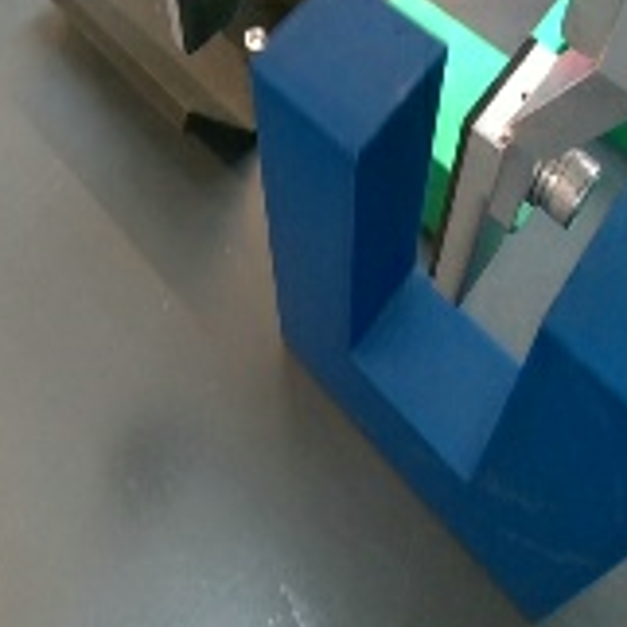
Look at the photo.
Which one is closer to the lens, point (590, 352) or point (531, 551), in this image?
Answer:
Of point (531, 551) and point (590, 352), the one nearer the lens is point (590, 352).
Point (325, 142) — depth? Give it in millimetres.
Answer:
Relative to the camera, point (325, 142) sits at a depth of 120mm.
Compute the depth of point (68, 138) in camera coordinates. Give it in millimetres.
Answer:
From where the picture was taken, point (68, 138) is about 251mm away.
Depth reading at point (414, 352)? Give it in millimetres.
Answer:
Point (414, 352) lies at roughly 172mm from the camera.
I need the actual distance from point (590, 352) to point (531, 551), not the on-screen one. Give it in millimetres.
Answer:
Taking depth into account, point (590, 352) and point (531, 551) are 66mm apart.
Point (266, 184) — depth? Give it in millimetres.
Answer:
In camera coordinates, point (266, 184) has a depth of 151mm.
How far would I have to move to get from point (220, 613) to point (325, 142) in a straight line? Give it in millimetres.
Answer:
The distance of point (220, 613) from point (325, 142) is about 114mm.
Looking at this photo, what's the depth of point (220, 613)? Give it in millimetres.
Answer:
The camera sees point (220, 613) at a depth of 182mm.
